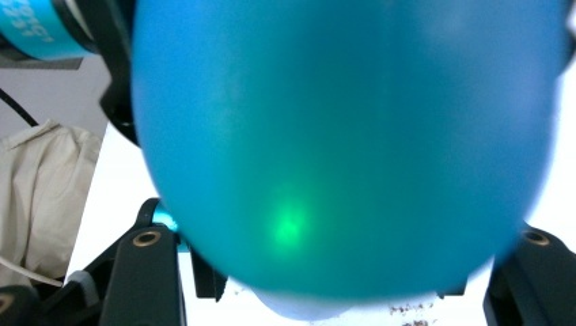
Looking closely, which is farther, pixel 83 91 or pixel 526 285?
pixel 83 91

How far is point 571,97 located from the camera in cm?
27.3

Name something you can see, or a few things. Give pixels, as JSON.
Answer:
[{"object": "blurred bottle", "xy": [340, 136]}]

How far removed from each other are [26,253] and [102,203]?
0.23 m

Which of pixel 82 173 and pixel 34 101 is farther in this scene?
pixel 34 101

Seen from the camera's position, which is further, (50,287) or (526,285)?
(50,287)

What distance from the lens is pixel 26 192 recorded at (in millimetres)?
346

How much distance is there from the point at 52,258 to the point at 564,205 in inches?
21.35

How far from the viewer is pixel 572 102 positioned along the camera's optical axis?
270mm

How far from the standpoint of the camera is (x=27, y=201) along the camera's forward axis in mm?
346

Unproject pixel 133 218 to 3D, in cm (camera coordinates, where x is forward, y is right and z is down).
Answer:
(22.6, -11.8, 4.3)

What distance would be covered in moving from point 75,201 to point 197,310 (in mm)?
254

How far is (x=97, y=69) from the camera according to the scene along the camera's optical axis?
1159 mm

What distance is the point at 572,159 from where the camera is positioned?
0.24 metres

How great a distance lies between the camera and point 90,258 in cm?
21.2

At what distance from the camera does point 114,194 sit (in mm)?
235

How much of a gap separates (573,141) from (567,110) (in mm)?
34

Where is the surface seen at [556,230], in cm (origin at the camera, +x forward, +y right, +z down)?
(21.7, 19.9, 5.0)
